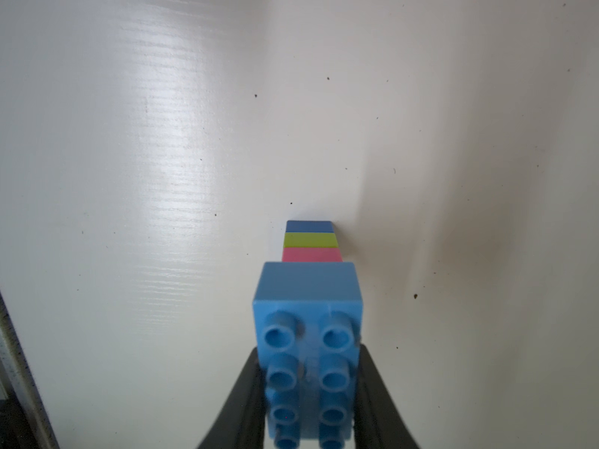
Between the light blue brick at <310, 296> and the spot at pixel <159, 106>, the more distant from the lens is the spot at pixel <159, 106>.
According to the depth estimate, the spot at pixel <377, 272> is 19.9 cm from the camera.
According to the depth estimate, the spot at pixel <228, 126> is 15.7 cm from the camera.
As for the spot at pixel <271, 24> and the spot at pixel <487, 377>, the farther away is the spot at pixel <487, 377>.
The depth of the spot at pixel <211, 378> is 23.1 cm.
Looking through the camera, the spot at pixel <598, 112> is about 16.4 cm away.
